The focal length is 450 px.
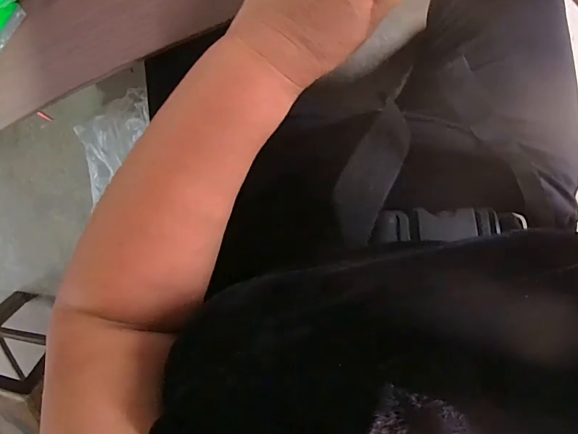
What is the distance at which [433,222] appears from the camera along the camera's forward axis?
267 mm

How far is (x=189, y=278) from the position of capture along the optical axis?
0.874 ft

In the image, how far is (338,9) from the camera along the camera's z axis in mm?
220

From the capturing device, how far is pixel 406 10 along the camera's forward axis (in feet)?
2.704

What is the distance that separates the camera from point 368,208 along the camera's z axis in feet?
0.884

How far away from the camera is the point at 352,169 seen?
27.5cm
